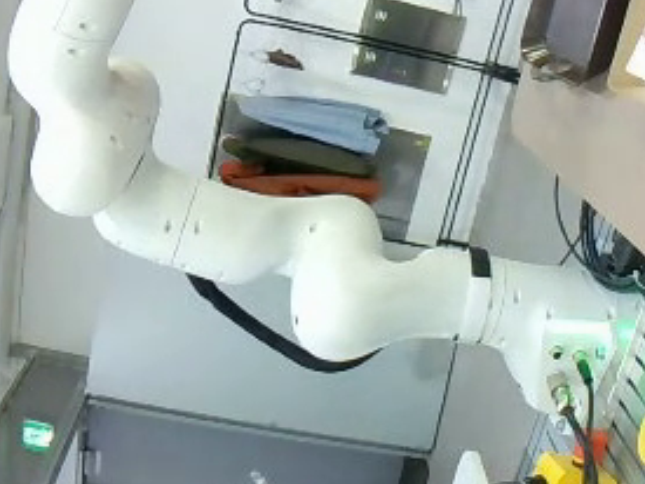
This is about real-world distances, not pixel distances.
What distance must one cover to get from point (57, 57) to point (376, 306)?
43.6 centimetres

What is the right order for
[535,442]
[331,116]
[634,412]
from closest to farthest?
[634,412], [535,442], [331,116]

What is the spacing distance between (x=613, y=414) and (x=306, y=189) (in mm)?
3621

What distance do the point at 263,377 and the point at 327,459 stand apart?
61.3 centimetres

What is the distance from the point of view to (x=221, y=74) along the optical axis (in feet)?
14.36

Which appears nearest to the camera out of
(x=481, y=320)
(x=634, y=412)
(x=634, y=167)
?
(x=634, y=167)

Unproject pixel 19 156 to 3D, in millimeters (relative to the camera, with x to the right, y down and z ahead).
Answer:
(-1636, -459, 4387)

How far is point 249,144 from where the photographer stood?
4445mm

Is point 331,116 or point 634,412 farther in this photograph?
point 331,116

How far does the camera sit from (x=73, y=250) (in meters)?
4.68

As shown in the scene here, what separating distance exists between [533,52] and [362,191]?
135.94 inches

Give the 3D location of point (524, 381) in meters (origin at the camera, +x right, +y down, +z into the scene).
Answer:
(0.244, 0.171, 1.011)

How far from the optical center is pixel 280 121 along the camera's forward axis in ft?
14.44

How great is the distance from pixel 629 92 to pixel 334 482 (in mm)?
4336

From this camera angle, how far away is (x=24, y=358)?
16.099ft

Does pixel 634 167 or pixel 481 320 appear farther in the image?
pixel 481 320

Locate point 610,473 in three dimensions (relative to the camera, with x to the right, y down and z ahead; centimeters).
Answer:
(32.1, 26.3, 89.9)

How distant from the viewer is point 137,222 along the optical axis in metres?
0.89

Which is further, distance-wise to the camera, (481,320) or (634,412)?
(481,320)

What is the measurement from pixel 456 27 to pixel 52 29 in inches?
146.40

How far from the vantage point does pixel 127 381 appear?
4.64m

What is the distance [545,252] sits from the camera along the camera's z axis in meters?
3.43

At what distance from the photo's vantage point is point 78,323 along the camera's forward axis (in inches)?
190.38
